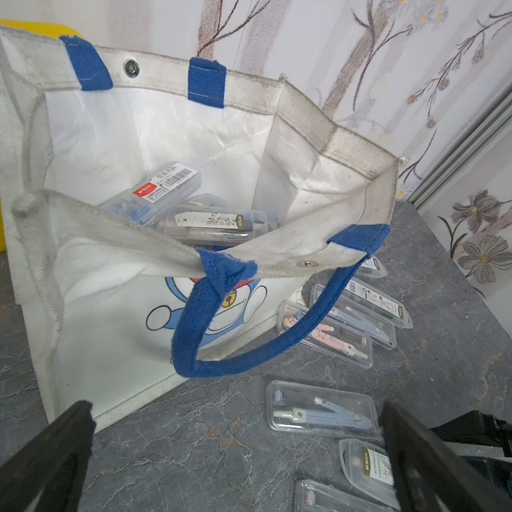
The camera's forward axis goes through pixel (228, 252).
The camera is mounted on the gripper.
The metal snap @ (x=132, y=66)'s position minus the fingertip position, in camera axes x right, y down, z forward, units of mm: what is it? (-100, -216, 177)
